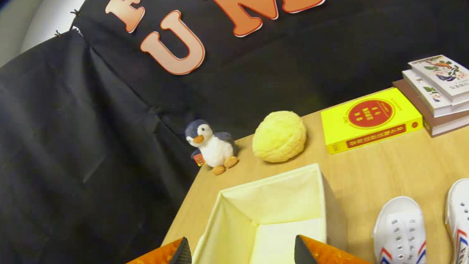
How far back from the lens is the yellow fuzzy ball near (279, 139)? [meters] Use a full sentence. From where the picture was taken, the yellow fuzzy ball near (279, 139) is about 0.519 m away.
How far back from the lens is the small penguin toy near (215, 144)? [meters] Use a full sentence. From where the picture was taken, the small penguin toy near (215, 144) is about 0.683 m away.
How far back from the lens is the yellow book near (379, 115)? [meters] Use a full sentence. From where the picture was taken, the yellow book near (379, 115) is about 0.418 m away.
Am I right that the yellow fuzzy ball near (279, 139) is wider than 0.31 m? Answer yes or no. No
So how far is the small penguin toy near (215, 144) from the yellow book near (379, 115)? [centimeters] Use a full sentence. Between the small penguin toy near (215, 144) and the yellow book near (379, 115), the distance is 50.9 cm.
